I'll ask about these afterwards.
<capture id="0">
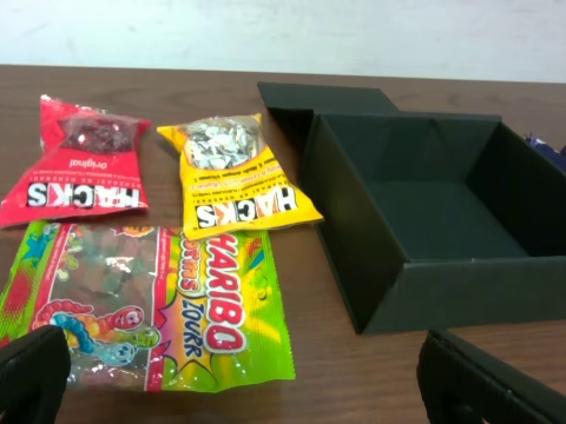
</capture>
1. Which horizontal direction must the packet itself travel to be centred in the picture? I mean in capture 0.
right
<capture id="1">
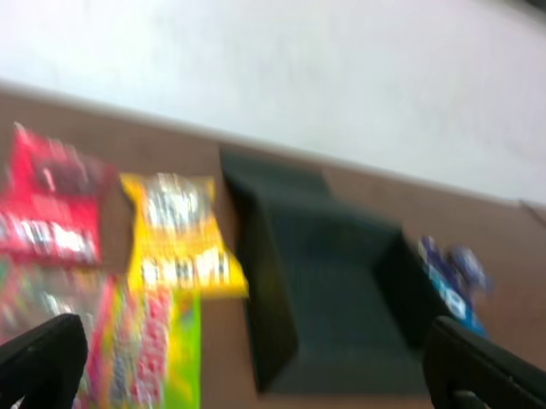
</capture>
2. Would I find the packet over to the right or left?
left
